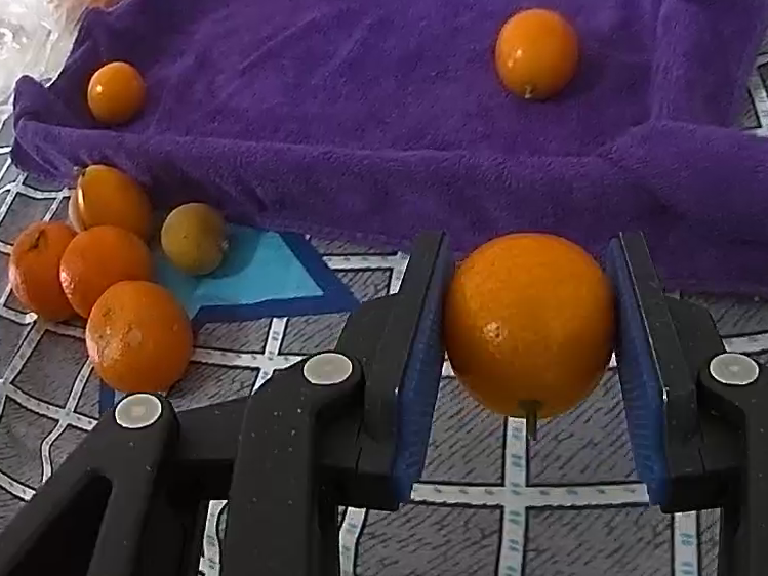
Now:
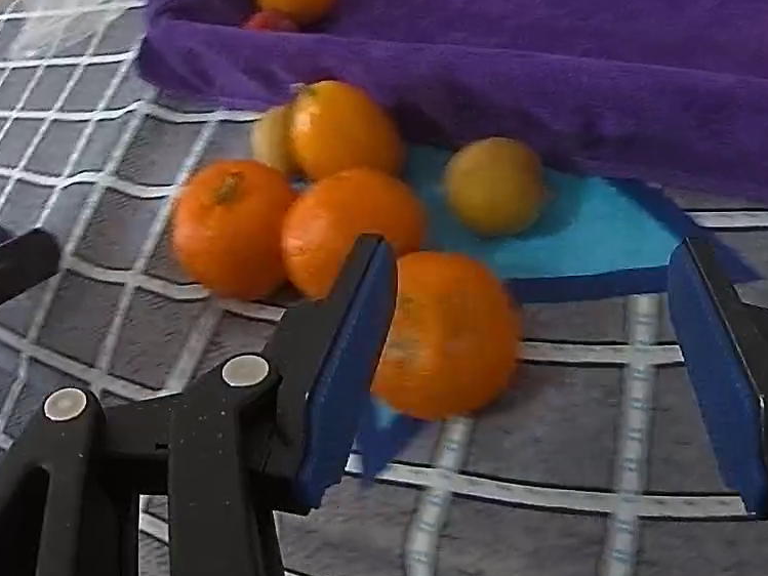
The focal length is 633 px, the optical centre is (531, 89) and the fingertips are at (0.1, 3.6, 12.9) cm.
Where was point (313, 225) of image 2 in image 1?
[72, 267]
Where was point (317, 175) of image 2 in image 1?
[90, 233]
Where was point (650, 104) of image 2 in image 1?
[276, 174]
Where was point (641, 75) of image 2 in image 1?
[278, 153]
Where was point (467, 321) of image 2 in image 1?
[139, 324]
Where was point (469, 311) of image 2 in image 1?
[142, 318]
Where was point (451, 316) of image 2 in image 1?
[131, 321]
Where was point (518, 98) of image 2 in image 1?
[206, 174]
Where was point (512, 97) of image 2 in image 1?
[203, 173]
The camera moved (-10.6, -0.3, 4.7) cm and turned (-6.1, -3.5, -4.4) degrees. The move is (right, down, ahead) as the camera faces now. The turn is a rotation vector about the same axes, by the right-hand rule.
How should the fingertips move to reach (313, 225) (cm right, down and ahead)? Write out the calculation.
In image 1: (72, 267)
Lens distortion: too large to triangulate
Estimated depth ~ 14.8 cm
Right of the camera ~ -5.4 cm
Down from the camera ~ 3.4 cm
Offset = (right, down, depth) - fingertips = (-5.4, 3.4, 14.8) - (0.1, 3.6, 12.9) = (-5.5, -0.2, 1.9) cm
If I closed now, would that point be between the fingertips? no
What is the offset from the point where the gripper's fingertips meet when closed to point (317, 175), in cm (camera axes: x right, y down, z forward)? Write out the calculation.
In image 1: (90, 233)
Lens distortion: too large to triangulate
Estimated depth ~ 17.2 cm
Right of the camera ~ -6.1 cm
Down from the camera ~ 2.5 cm
Offset = (right, down, depth) - fingertips = (-6.1, 2.5, 17.2) - (0.1, 3.6, 12.9) = (-6.2, -1.1, 4.3) cm
If I closed now, would that point be between the fingertips? no
